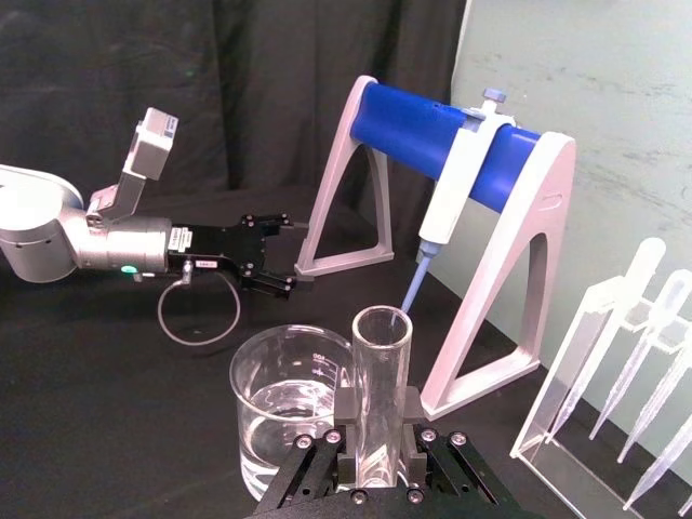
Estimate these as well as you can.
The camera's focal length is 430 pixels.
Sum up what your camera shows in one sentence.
My camera shows two robot grippers at a lab bench with glassware, a hanging pipette and a rack of plastic droppers.
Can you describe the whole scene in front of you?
A laboratory setup stands on a black surface, with a dark curtain and a pale wall behind it. My gripper holds a clear glass tube near a beaker of clear liquid, and a pipette hangs on a stand with a blue bar. Another robot arm with a black gripper reaches in from the left, and a clear rack of plastic droppers stands on the right.
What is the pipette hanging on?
The stand with the blue bar
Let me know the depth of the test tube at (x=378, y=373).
About 12.7 centimeters
